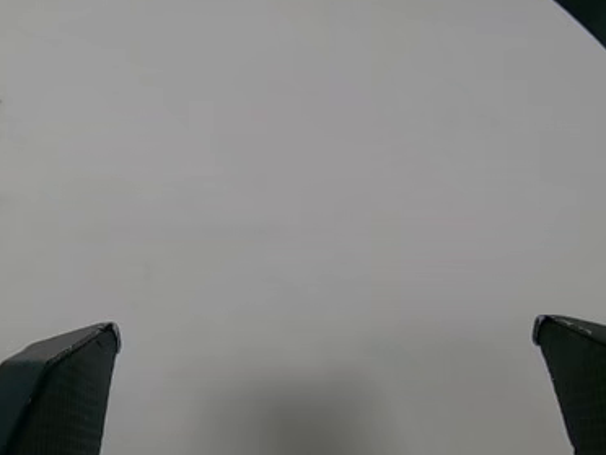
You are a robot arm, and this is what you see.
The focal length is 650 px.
From the viewpoint of this photo, the point at 580,436 is 9.2 cm away.
Of the pair the point at 320,416 and the point at 23,393, the one farther out is the point at 320,416.
The point at 372,400 lies at roughly 14.0 cm from the camera.
As the crow flies, the point at 580,436 to the point at 372,400 is 5.5 cm.
